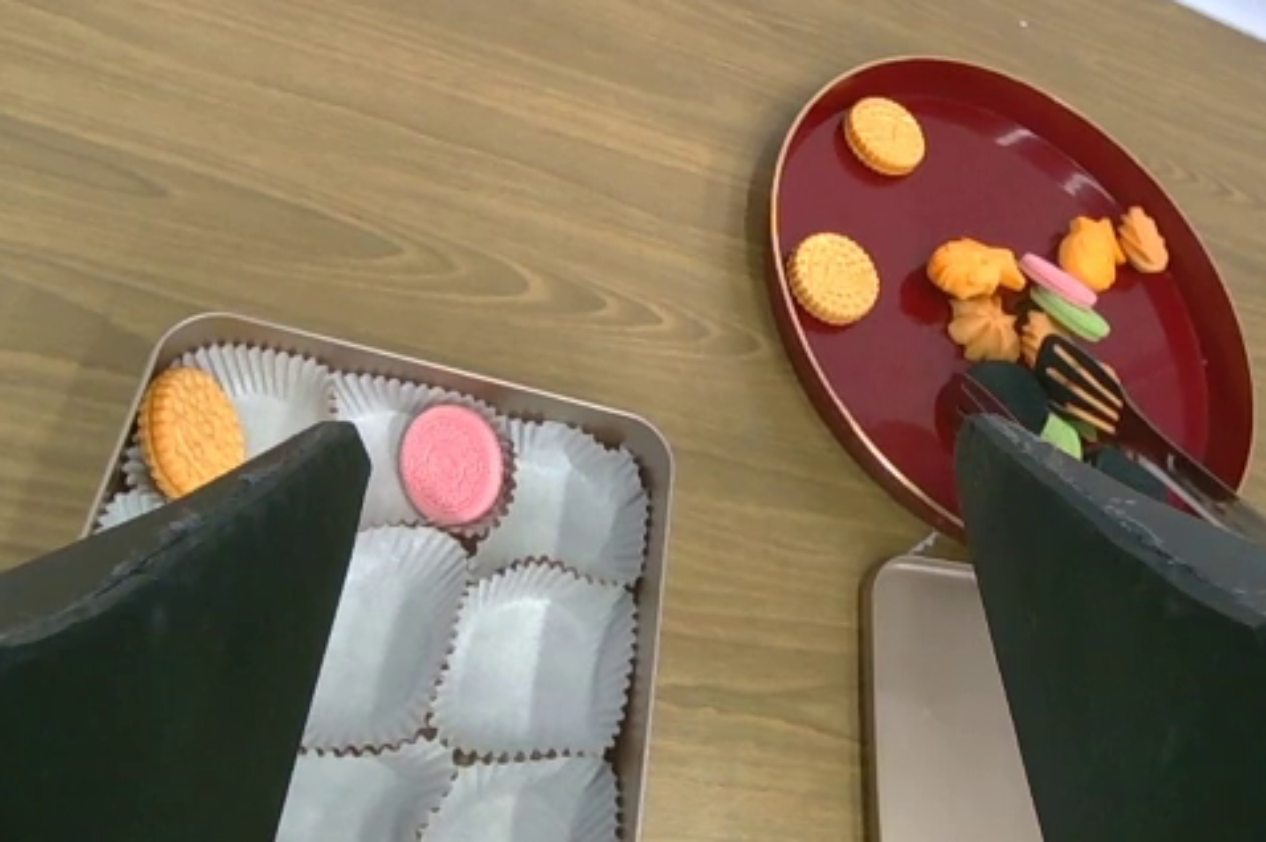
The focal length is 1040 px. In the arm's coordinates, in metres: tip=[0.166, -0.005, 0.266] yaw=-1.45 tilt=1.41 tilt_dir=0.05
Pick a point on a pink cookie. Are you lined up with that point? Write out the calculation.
Pink cookie: at (451, 448)
Going straight down, the gripper lands at: (419, 699)
Gap right in the picture ~ 0.001 m
Gap up in the picture ~ 0.086 m
Picture right, in the arm's axes = (cos(yaw), sin(yaw)) = (cos(-1.45), sin(-1.45)) = (0.121, -0.993)
Picture up, in the arm's axes = (-sin(yaw), cos(yaw)) = (0.993, 0.121)
Move = gap right * picture right + gap up * picture up = 0.001 * (0.121, -0.993) + 0.086 * (0.993, 0.121) = (0.086, 0.009) m
Goal = tip + move = (0.166, -0.005) + (0.086, 0.009) = (0.252, 0.004) m
Distance to move = sqrt(0.086**2 + 0.009**2) = 0.086 m
Lined up (within 0.02 m)? 0.086 >= 0.02, so no
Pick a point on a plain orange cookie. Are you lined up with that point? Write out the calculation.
Plain orange cookie: at (880, 131)
Going straight down, the gripper lands at: (419, 699)
Gap right in the picture ~ 0.218 m
Gap up in the picture ~ 0.309 m
Picture right, in the arm's axes = (cos(yaw), sin(yaw)) = (cos(-1.45), sin(-1.45)) = (0.121, -0.993)
Picture up, in the arm's axes = (-sin(yaw), cos(yaw)) = (0.993, 0.121)
Move = gap right * picture right + gap up * picture up = 0.218 * (0.121, -0.993) + 0.309 * (0.993, 0.121) = (0.333, -0.179) m
Goal = tip + move = (0.166, -0.005) + (0.333, -0.179) = (0.499, -0.184) m
Distance to move = sqrt(0.333**2 + (-0.179)**2) = 0.378 m
Lined up (within 0.02 m)? 0.378 >= 0.02, so no
